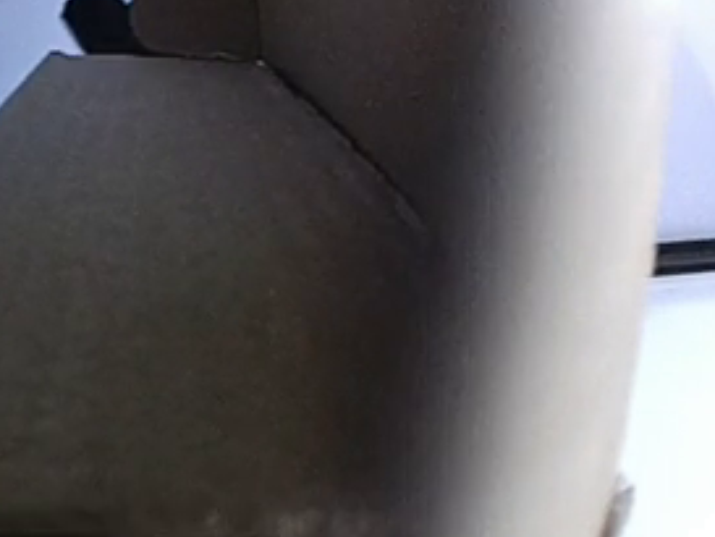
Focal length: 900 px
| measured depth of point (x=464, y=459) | 5 centimetres. |
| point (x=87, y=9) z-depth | 26 centimetres. |
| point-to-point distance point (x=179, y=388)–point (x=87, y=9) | 24 centimetres. |
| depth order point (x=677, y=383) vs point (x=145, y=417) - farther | Point (x=677, y=383). |
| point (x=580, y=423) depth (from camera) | 5 centimetres. |
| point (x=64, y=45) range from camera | 69 centimetres. |
